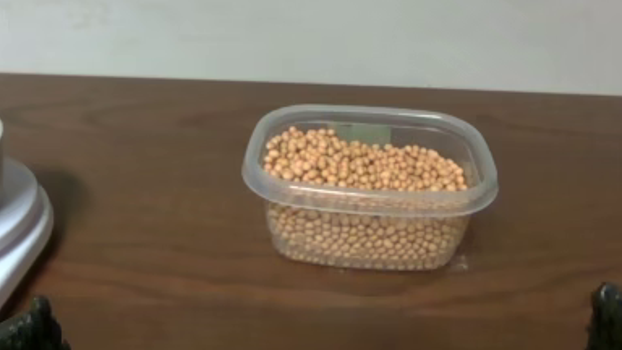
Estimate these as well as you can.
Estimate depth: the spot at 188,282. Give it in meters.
About 0.34m
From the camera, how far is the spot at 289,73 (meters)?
About 0.61m
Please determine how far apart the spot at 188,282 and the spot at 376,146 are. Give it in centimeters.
About 16cm
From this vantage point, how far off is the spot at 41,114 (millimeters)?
About 545mm
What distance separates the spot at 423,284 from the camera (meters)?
About 0.34m
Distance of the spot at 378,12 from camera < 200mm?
No
